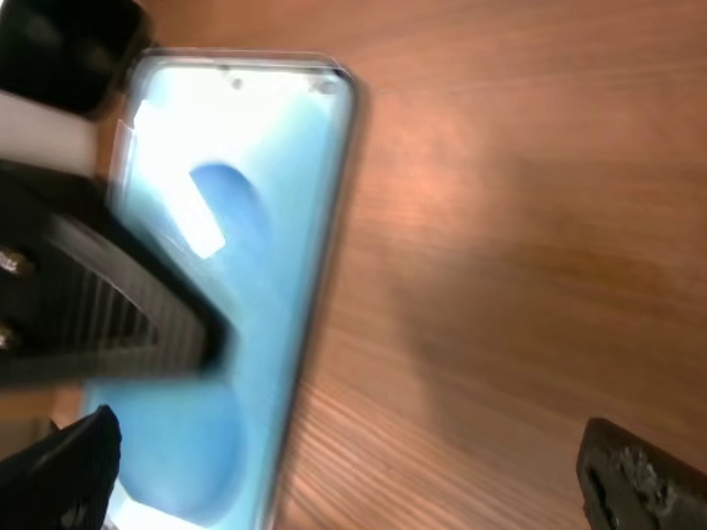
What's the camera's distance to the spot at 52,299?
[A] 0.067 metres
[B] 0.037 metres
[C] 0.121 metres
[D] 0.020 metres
C
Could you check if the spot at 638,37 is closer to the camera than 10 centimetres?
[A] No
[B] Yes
A
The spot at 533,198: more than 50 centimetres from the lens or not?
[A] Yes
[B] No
B
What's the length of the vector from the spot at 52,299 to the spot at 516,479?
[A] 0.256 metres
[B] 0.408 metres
A
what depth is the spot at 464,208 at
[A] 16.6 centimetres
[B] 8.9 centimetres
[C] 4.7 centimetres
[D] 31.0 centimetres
D
